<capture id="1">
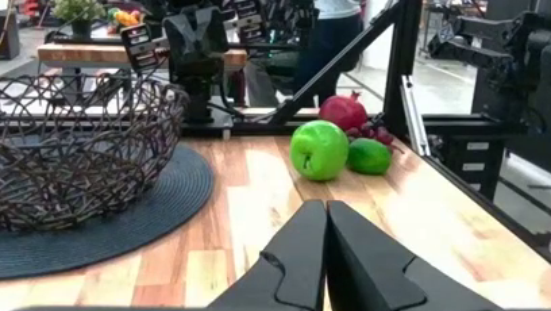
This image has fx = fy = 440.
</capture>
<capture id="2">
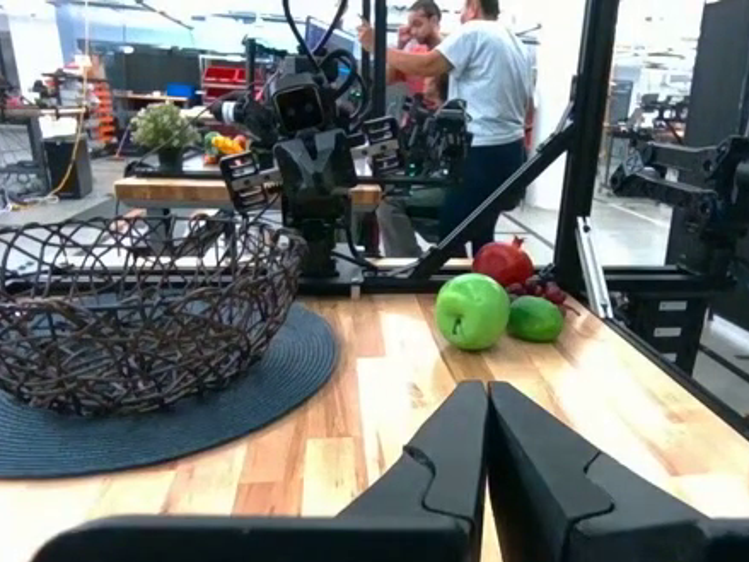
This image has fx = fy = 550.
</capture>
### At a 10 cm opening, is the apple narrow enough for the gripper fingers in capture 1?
Yes.

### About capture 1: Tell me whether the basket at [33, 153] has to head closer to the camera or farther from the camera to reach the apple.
farther

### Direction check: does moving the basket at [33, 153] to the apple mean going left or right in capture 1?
right

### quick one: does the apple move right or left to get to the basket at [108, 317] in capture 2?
left

